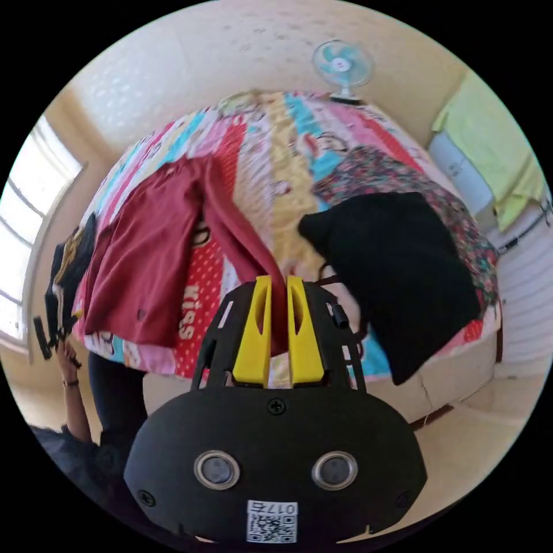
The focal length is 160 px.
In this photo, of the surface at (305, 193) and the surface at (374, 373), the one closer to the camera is the surface at (374, 373).
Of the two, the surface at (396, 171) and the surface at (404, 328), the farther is the surface at (396, 171).
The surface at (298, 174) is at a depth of forty-one centimetres.
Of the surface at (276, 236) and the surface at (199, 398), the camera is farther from the surface at (276, 236).
